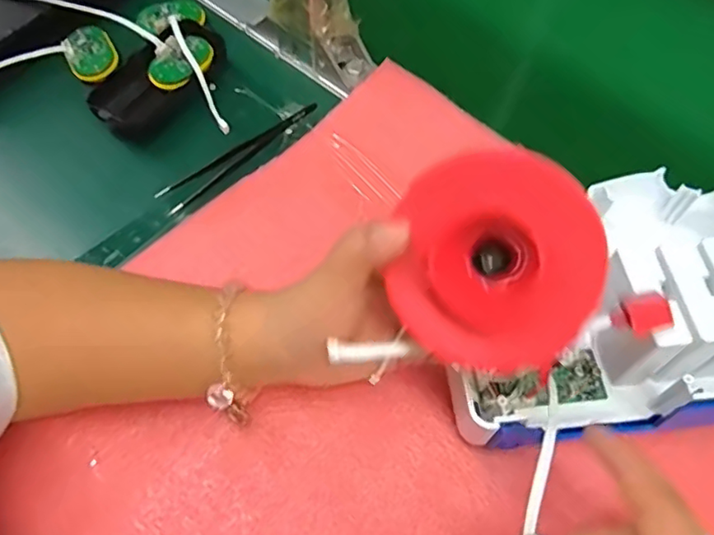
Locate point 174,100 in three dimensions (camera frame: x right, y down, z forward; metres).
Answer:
(-0.136, -0.124, 0.426)

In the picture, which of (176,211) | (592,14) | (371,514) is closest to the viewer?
(371,514)

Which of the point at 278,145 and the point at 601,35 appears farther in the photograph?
the point at 601,35

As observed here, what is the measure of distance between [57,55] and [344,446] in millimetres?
370

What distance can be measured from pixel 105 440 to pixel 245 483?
0.266 feet

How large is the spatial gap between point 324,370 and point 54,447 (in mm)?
156

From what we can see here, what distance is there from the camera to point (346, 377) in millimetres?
300

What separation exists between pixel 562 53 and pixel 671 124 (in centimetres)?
21.8

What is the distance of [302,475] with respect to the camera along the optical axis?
0.309m

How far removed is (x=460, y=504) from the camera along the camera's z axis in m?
0.306

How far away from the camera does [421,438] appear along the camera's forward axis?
32.2cm

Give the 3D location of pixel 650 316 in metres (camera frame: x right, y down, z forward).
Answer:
(0.126, 0.021, 0.246)

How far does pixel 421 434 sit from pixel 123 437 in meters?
0.165

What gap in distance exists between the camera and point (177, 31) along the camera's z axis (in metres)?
0.444

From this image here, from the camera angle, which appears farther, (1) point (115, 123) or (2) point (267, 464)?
(1) point (115, 123)

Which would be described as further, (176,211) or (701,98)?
(701,98)

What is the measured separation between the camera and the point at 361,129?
1.403 feet

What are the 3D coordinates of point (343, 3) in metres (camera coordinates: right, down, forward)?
(-0.011, -0.201, 0.437)

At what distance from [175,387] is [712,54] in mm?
949

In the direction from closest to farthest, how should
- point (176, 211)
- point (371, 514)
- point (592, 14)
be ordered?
point (371, 514)
point (176, 211)
point (592, 14)

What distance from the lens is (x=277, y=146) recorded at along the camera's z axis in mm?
430

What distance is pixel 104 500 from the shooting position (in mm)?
301

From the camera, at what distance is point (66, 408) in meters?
0.300
